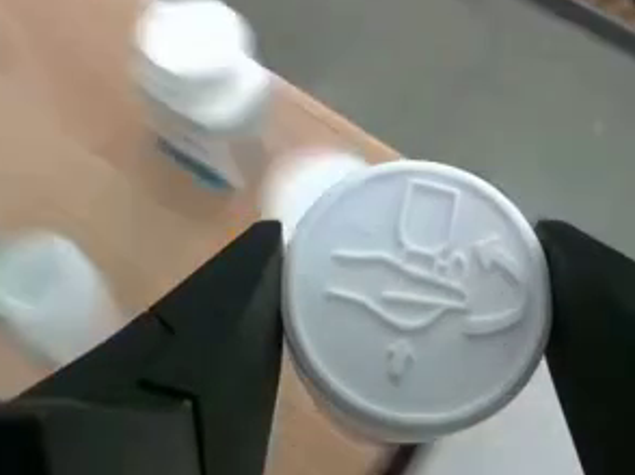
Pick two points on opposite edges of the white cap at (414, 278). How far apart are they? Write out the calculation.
True size ≈ 3.8 cm
Edges: (404, 163), (429, 438)
Apparent size = √((429 - 404)² + (438 - 163)²) = 276 px
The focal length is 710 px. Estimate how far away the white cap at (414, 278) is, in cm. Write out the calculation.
Depth = focal length · true size / apparent size = 710 · 3.8 / 276 = 9.8 cm
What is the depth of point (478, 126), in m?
1.557
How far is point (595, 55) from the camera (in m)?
1.684
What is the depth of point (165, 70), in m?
0.257
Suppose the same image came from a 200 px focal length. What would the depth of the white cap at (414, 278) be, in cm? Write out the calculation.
Depth = focal length · true size / apparent size = 200 · 3.8 / 276 = 2.8 cm
